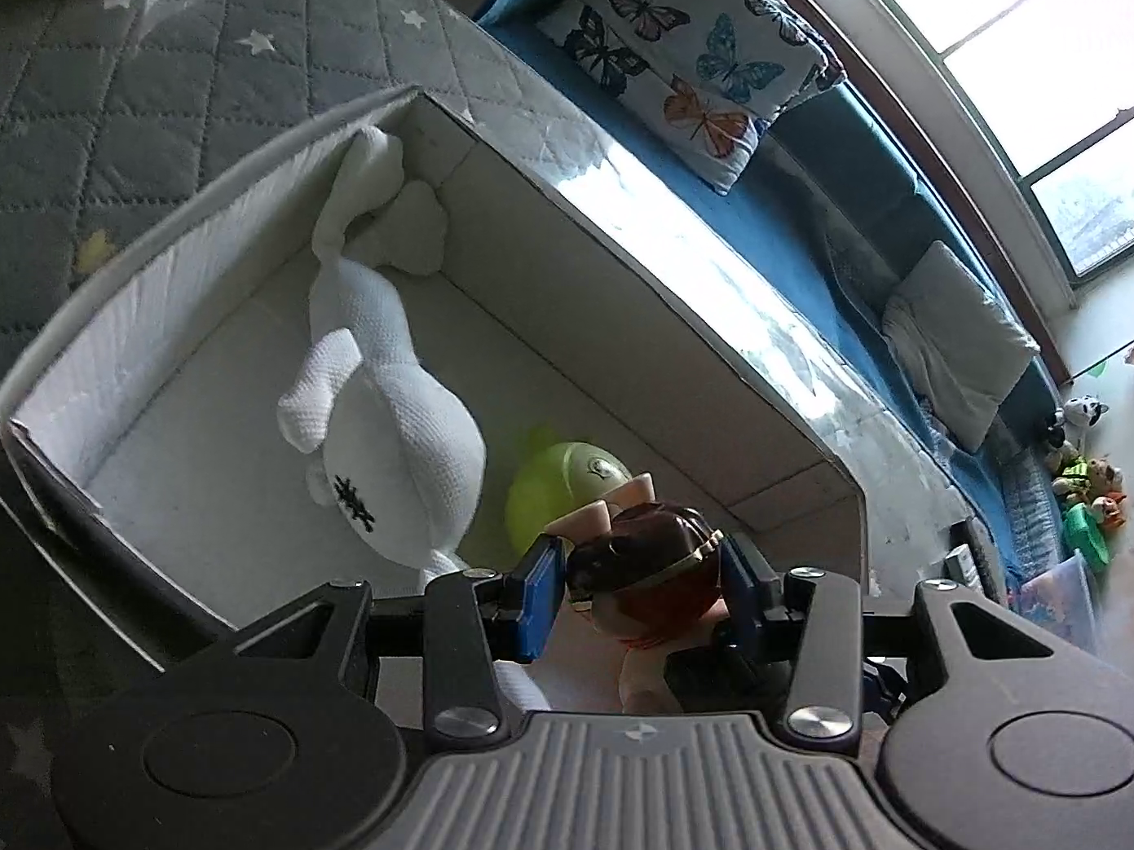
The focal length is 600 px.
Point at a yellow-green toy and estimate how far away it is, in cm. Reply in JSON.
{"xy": [566, 482], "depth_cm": 19.0}
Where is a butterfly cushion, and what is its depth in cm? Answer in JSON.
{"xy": [687, 58], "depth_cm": 123.0}
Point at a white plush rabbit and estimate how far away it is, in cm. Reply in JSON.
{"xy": [378, 417], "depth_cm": 15.1}
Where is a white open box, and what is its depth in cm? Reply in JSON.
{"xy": [585, 292], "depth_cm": 24.0}
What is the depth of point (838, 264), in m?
1.695
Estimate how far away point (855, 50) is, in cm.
170.9
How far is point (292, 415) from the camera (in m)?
0.131
